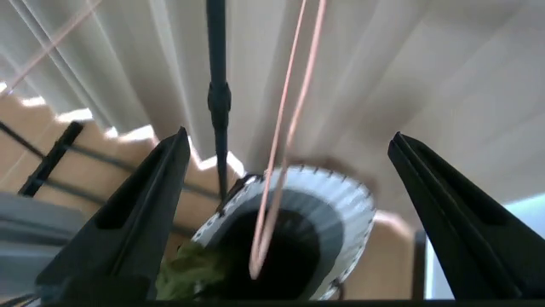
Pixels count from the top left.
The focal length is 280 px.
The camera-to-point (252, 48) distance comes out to 593mm.
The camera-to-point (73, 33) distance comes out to 656mm.
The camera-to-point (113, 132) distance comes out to 1116mm.
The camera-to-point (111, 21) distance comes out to 610mm.
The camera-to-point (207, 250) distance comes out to 676mm.
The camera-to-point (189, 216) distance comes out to 1033mm.
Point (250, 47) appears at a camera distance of 591mm.
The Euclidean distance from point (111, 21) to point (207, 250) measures 574mm.
